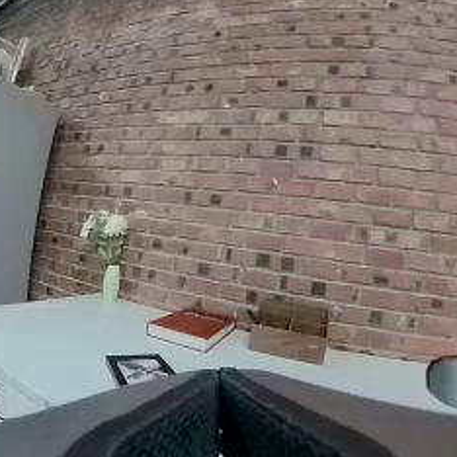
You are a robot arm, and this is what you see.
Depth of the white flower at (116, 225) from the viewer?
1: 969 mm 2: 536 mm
1: 969 mm
